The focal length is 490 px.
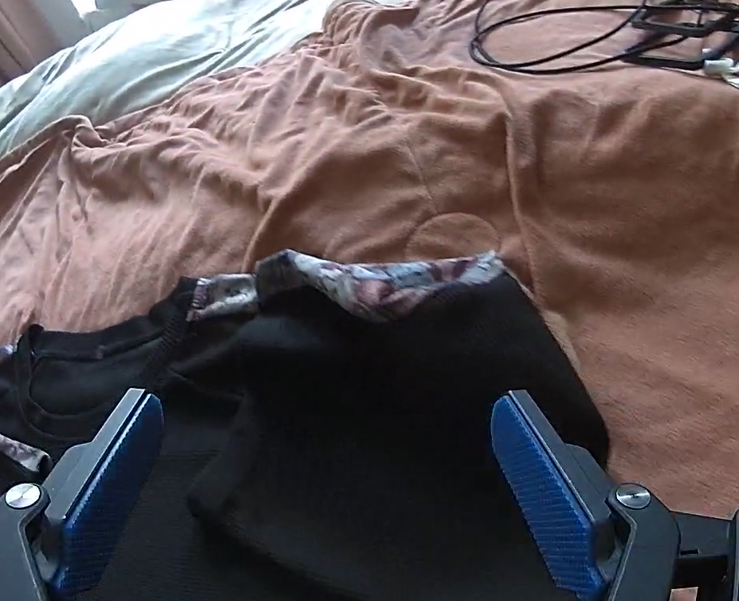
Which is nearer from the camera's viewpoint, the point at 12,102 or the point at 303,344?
the point at 303,344

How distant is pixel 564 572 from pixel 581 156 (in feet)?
0.74

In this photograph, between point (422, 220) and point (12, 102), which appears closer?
point (422, 220)

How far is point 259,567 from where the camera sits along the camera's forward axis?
0.18m

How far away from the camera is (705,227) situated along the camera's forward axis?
20.9 centimetres

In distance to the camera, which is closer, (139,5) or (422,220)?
(422,220)

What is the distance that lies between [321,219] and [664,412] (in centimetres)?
21.1

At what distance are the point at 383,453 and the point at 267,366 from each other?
63mm

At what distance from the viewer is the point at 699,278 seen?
0.20 m

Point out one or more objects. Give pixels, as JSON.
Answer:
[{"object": "sleeve", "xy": [397, 422]}]

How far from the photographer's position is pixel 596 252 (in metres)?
0.23

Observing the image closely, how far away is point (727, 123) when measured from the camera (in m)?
0.21

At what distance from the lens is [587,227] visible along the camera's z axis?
0.763 feet

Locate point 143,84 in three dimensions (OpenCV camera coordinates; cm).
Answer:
(-34.8, -33.3, 65.2)

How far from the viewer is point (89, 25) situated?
1079 mm

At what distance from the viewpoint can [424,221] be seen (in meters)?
0.27

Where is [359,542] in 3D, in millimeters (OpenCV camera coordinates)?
(-2, 95, 178)

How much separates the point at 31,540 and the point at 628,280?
0.24m
